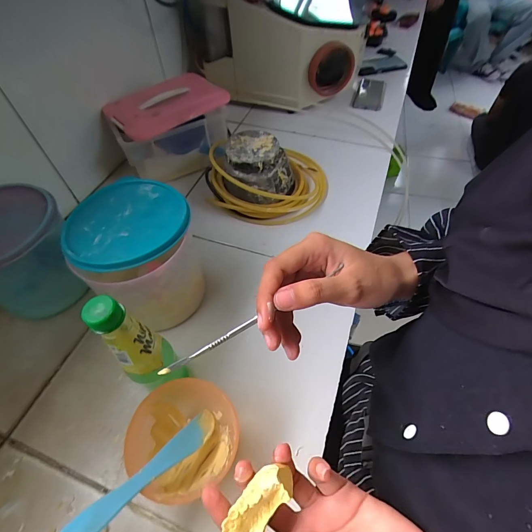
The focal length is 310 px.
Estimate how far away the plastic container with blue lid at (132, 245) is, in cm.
47.0
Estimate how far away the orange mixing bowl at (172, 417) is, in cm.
37.5
